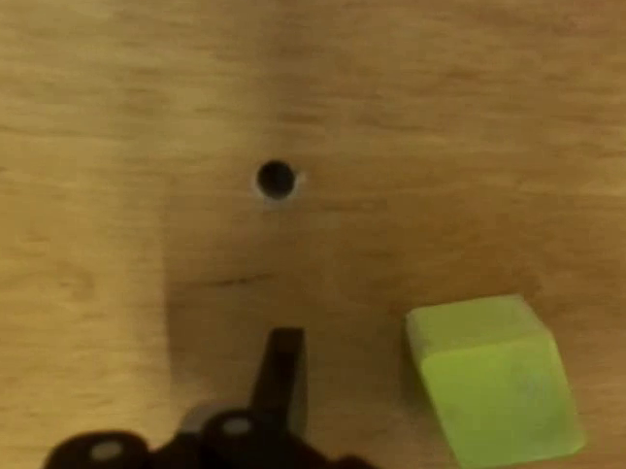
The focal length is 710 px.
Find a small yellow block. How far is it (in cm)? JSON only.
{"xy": [485, 354], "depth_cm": 15.1}
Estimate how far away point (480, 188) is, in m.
0.169
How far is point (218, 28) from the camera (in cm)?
15.8
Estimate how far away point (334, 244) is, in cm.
17.2
